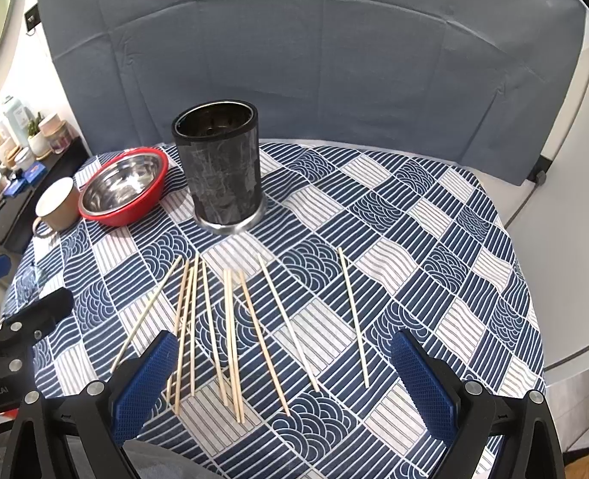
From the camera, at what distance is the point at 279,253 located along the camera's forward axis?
0.359 meters

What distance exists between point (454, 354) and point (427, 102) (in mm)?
442

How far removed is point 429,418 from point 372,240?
12.94 inches

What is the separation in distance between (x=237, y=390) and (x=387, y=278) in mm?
235

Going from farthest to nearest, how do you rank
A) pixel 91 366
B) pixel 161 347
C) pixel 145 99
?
pixel 145 99 → pixel 91 366 → pixel 161 347

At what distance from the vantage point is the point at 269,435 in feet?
0.722

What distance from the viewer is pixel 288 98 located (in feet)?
1.468

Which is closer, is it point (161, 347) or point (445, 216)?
point (161, 347)

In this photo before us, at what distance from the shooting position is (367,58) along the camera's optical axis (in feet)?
1.209

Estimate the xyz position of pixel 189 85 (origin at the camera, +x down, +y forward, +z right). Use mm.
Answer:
(-301, 416, -196)

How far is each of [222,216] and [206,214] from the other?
0.025m

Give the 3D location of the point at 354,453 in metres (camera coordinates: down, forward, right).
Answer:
(0.226, 0.207, 0.068)

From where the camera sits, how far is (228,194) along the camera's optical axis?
32.4 centimetres

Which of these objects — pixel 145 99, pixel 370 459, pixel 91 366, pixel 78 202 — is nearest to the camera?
pixel 370 459

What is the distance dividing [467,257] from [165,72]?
0.635 m

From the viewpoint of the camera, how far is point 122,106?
1.415 feet

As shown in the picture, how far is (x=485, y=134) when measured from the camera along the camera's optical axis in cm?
43.9

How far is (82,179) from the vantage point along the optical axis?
0.467 meters

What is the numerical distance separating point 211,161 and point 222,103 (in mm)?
102

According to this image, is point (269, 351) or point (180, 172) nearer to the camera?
point (269, 351)

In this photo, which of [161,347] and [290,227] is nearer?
[161,347]

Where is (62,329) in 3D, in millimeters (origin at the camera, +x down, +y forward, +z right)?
(126, 258, -344)

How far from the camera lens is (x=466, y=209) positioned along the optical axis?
442 mm
